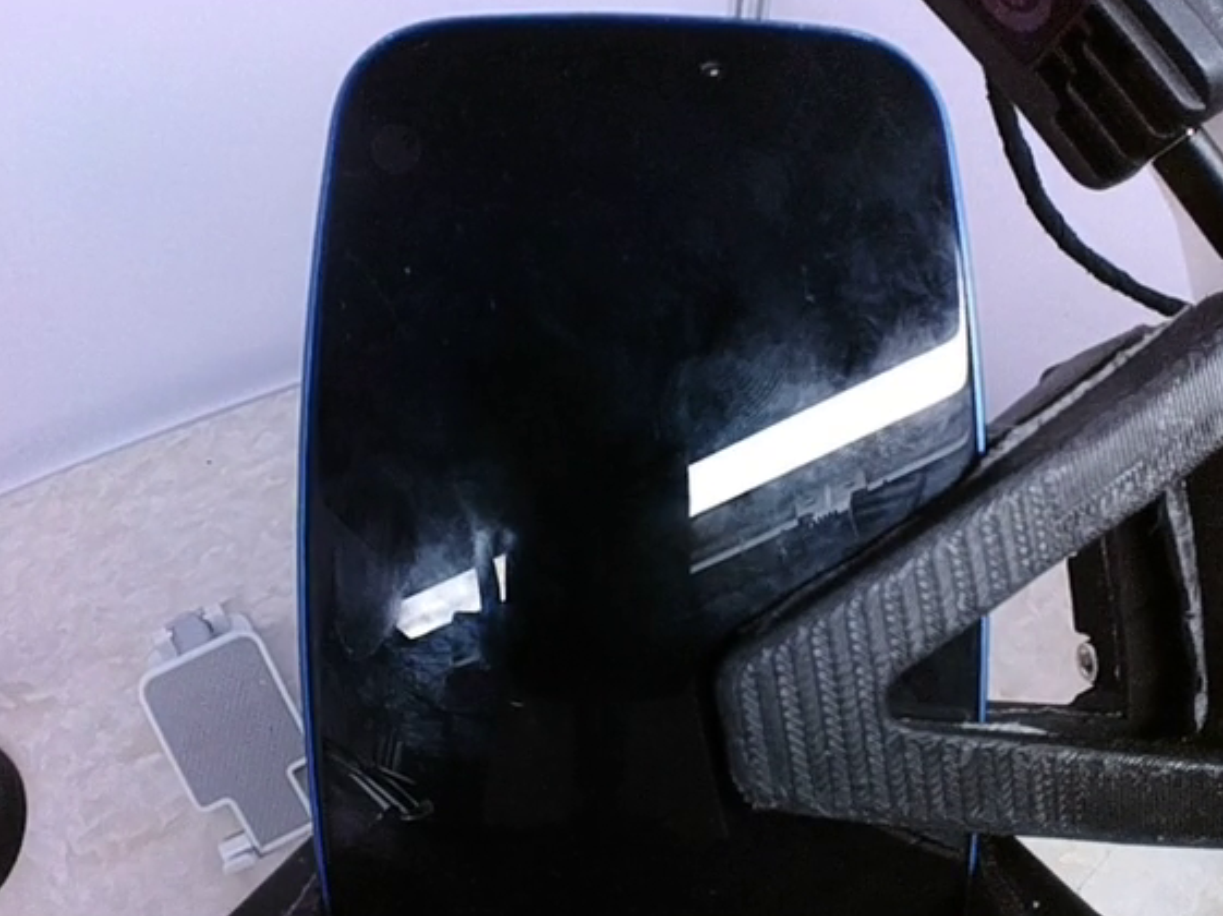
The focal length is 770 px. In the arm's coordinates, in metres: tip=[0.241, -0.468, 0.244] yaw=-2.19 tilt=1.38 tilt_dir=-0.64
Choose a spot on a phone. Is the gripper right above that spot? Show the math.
Phone: pixel (644, 341)
Spot straight below the gripper: (648, 842)
Gap right in the image ≈ -0.005 m
Gap up in the image ≈ 0.021 m
Image right, in the arm's axes = (cos(yaw), sin(yaw)) = (cos(-2.19), sin(-2.19)) = (-0.580, -0.814)
Image up, in the arm's axes = (-sin(yaw), cos(yaw)) = (0.814, -0.580)
Move = gap right * image right + gap up * image up = -0.005 * (-0.580, -0.814) + 0.021 * (0.814, -0.580) = (0.020, -0.008) m
Goal = tip + move = (0.241, -0.468) + (0.020, -0.008) = (0.261, -0.476) m
Distance to move = sqrt(0.020^2 + (-0.008)^2) = 0.022 m
Lined up (within 0.02 m)? 0.022 >= 0.02, so no
